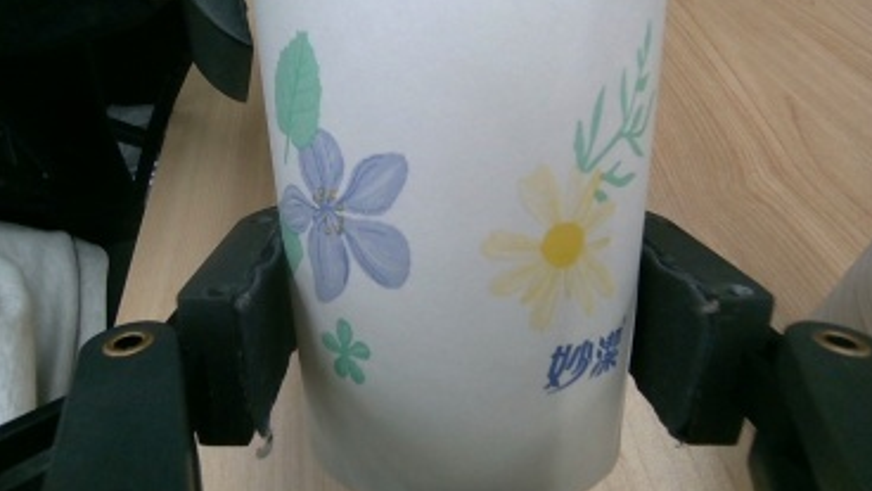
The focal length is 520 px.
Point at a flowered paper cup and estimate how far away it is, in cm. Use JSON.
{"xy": [458, 43], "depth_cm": 5.6}
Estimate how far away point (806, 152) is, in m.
0.23
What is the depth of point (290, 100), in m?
0.07
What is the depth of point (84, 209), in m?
0.36
